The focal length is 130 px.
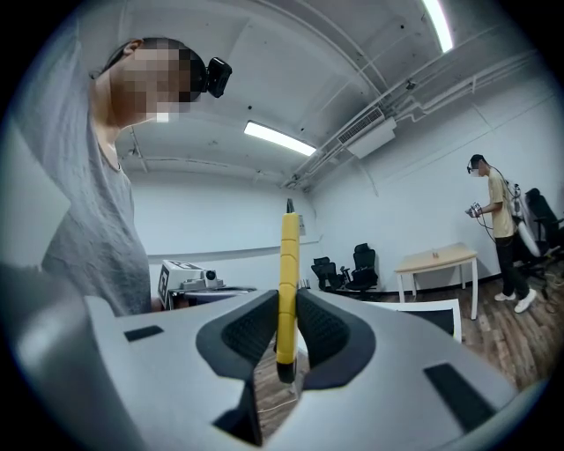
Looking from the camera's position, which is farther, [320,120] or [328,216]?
[328,216]

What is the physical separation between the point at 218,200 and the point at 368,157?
3.248 meters

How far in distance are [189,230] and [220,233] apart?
1.910 ft

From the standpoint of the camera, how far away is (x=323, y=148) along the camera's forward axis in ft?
8.410

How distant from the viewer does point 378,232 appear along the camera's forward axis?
2.316 metres

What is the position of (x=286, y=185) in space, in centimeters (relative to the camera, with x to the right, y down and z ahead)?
(-0.9, -102.3, 345.3)

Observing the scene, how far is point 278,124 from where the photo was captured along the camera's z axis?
6.558 feet

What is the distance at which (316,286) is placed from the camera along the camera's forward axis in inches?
122.01

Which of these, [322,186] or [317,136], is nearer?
[317,136]

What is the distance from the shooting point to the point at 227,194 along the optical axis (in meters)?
2.615

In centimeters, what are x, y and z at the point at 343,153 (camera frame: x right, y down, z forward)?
(132.6, -166.2, 279.5)

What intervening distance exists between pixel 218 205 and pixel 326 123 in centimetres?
264.0

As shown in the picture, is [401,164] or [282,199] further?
[282,199]

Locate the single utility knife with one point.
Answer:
[287, 263]

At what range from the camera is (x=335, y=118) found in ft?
6.638

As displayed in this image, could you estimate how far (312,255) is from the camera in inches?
131.67

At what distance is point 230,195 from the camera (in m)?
2.641

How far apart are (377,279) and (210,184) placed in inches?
147.94
